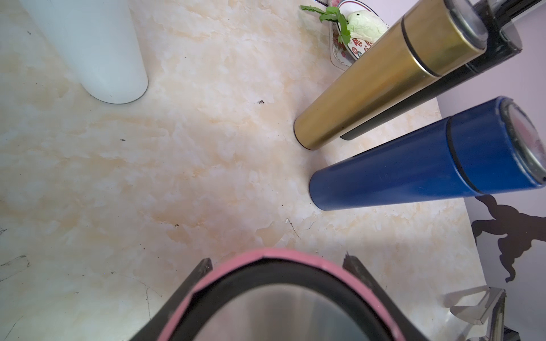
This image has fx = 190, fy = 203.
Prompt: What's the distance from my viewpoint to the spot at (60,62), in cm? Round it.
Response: 21 cm.

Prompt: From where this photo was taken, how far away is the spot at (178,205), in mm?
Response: 226 mm.

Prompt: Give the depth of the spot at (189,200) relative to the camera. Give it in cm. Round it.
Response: 23 cm.

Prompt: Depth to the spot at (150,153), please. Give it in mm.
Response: 228 mm.

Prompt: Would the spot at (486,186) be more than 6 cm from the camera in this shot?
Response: Yes.

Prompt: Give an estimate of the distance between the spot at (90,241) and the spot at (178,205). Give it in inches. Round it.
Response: 3 in.

